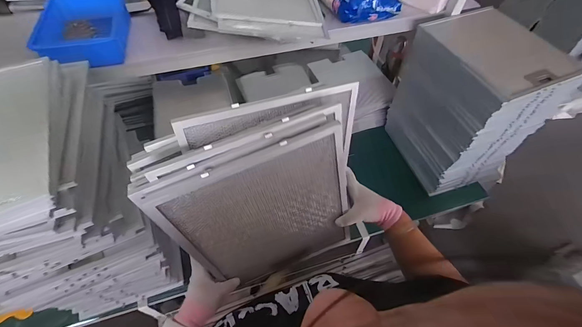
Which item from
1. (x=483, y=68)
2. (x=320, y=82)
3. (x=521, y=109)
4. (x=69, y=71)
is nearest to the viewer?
(x=69, y=71)

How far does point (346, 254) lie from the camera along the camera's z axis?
1049 millimetres

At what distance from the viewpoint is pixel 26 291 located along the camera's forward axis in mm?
556

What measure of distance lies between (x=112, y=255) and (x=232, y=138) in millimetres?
424

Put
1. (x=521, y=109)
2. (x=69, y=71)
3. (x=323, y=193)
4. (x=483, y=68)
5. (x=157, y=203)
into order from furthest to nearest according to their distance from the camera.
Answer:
(x=483, y=68)
(x=521, y=109)
(x=69, y=71)
(x=323, y=193)
(x=157, y=203)

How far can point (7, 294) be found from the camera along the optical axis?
54.4 cm

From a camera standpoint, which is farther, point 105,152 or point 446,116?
point 446,116

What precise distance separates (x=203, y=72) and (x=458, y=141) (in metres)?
1.005

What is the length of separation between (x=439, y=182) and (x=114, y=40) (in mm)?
1008

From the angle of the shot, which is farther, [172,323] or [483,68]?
[483,68]

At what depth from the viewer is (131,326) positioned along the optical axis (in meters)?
1.535

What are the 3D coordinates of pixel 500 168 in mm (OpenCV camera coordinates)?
(1212, 27, 1631)

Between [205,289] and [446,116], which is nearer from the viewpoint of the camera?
[205,289]

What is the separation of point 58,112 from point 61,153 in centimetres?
8.3

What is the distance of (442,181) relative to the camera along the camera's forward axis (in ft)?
3.050

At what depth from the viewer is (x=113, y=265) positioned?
63.4 centimetres

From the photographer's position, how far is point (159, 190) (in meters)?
0.376

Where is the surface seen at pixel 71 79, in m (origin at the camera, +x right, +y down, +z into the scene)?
(-0.426, -0.163, 0.562)

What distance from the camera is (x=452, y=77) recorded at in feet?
2.477

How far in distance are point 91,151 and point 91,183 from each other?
0.218 ft

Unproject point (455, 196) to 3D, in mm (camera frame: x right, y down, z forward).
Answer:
(689, 138, 1184)

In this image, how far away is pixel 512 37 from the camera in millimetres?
810

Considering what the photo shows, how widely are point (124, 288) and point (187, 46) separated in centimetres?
65.5
